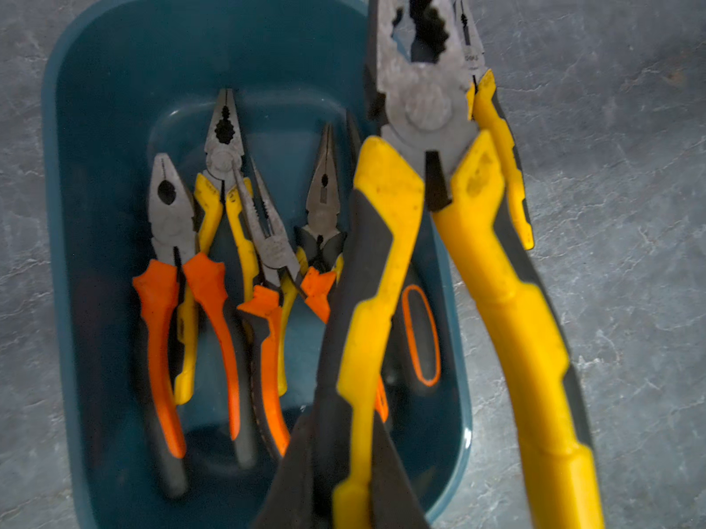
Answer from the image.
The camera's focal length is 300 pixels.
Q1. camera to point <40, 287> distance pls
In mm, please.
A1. I'd say 163 mm.

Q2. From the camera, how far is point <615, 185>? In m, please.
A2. Estimated at 0.254 m.

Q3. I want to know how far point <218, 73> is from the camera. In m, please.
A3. Its depth is about 0.171 m.

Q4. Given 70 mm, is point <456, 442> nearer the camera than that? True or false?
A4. false

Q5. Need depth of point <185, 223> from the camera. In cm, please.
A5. Approximately 15.5 cm.

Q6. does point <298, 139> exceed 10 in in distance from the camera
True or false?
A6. false

